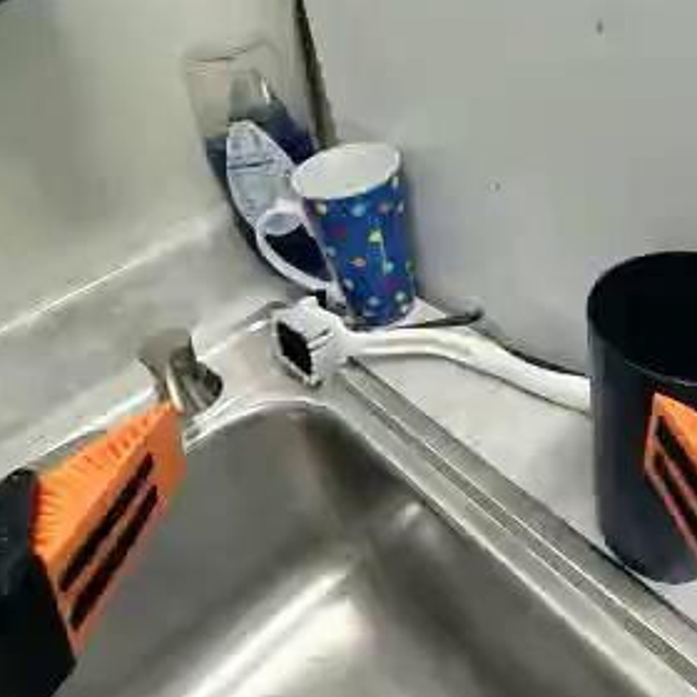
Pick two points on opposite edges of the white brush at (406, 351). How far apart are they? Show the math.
Real size ≈ 20.8 cm
Endpoints: (275, 338), (532, 364)
Size in the image = √((532 − 275)² + (364 − 338)²) = 258 px
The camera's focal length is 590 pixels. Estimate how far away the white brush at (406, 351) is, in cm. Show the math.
Distance = focal length × real size / size in the image = 590 × 20.8 / 258 = 47.6 cm
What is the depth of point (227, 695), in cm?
49.3
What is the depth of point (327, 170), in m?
0.48
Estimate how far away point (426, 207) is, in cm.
49.0
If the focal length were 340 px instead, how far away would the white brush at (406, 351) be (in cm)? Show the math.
Distance = focal length × real size / size in the image = 340 × 20.8 / 258 = 27.4 cm
